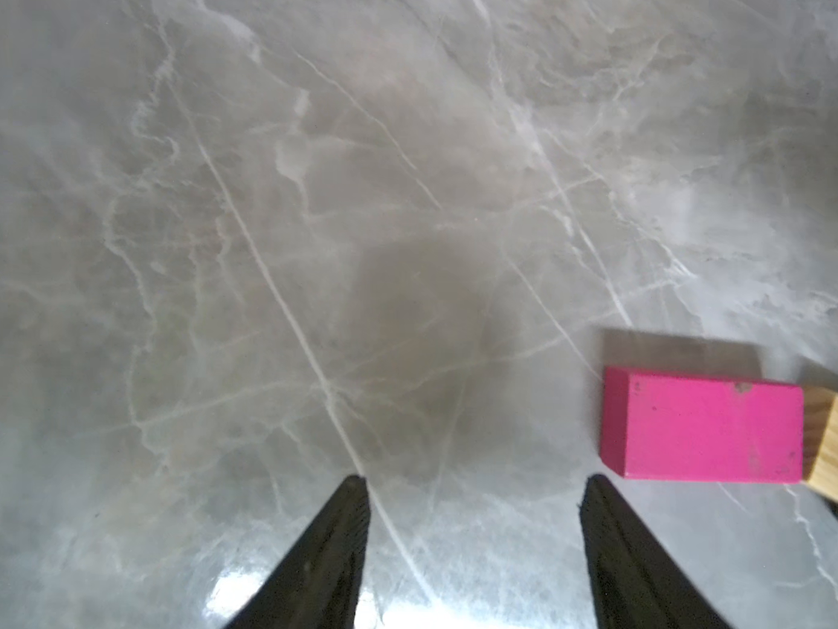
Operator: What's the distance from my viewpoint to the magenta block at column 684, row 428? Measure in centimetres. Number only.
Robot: 12.0
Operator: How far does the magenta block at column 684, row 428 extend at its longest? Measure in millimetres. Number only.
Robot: 63
